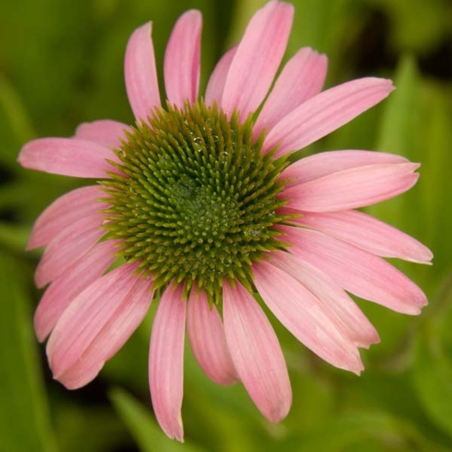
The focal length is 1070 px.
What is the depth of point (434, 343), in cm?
23.5
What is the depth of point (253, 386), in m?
0.169
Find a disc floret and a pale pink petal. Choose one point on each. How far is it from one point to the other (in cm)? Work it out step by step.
Disc floret: at (194, 197), depth ≈ 18.1 cm
Pale pink petal: at (168, 361), depth ≈ 17.5 cm
Difference in the image plane ≈ 2.7 cm
Depth difference = 18.1 - 17.5 = 0.6 cm
Distance = √(difference in the image plane² + depth difference²) = √(2.7² + 0.6²) = 2.8 cm
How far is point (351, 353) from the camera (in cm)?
16.6
